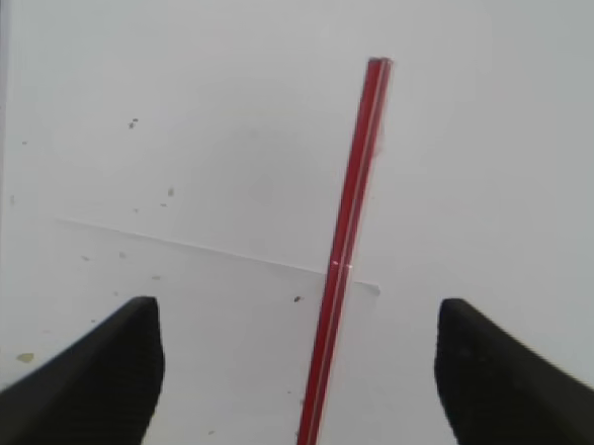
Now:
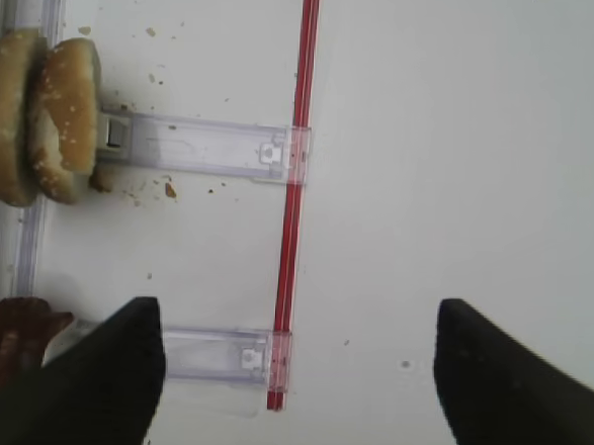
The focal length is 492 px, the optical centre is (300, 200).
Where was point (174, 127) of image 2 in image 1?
out of view
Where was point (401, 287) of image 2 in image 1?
out of view
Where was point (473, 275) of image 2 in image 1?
out of view
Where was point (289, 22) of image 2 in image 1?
[299, 344]
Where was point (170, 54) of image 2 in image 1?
hidden
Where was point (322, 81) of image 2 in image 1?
[337, 410]
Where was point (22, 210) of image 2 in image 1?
out of view
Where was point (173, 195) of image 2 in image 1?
out of view
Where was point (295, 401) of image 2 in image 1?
out of view
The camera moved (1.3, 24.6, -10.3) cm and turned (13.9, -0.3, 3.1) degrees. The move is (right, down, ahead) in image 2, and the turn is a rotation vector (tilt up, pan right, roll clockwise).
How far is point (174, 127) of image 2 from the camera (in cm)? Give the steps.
Match in image 1: out of view, so can't triangulate
Depth ≈ 32.0 cm
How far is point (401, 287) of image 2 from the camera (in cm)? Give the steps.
Match in image 1: out of view, so can't triangulate
Depth ≈ 33.2 cm
